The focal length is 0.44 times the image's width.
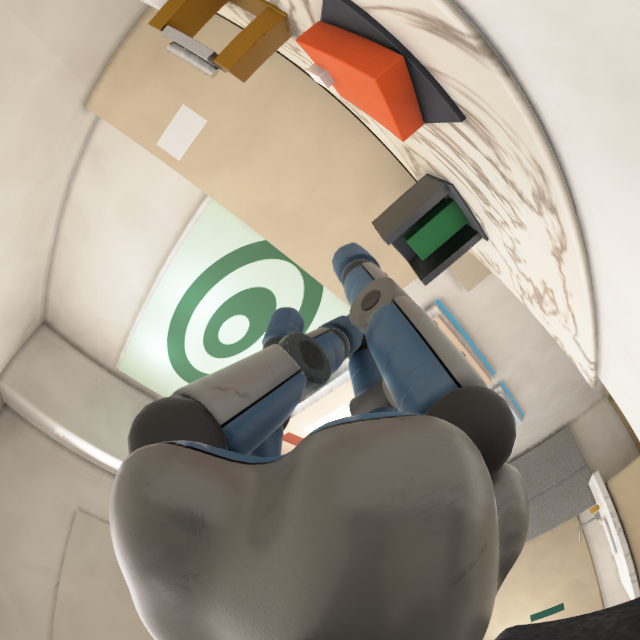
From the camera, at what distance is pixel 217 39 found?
49.9 cm

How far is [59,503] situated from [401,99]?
2217 millimetres

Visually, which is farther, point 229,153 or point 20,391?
point 20,391

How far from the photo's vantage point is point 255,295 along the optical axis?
112.1 centimetres

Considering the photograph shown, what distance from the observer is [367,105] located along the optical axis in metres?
0.29

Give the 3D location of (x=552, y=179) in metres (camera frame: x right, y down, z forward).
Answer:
(0.202, -0.122, 0.165)

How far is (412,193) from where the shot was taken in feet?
1.85

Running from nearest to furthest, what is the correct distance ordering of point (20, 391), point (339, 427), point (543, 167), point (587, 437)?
point (339, 427) → point (543, 167) → point (20, 391) → point (587, 437)

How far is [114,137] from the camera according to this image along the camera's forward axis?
2.388 ft

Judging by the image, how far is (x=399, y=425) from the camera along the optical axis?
0.110 ft

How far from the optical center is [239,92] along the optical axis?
0.62 m

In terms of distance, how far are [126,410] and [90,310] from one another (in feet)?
2.14

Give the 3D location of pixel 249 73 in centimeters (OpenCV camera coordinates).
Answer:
(-13.0, -45.4, 37.0)

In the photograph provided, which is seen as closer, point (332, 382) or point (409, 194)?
point (409, 194)

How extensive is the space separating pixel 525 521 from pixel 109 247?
4.709ft

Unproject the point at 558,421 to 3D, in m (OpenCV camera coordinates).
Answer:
(2.709, 1.153, 2.261)

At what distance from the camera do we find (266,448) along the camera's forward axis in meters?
0.11

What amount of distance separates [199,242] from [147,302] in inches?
17.07

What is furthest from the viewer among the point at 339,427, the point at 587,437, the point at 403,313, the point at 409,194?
the point at 587,437

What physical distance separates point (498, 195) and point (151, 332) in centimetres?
142.1

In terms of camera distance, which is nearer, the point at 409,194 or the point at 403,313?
the point at 403,313

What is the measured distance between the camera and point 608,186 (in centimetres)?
11.2

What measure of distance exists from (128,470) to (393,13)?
1.027 feet
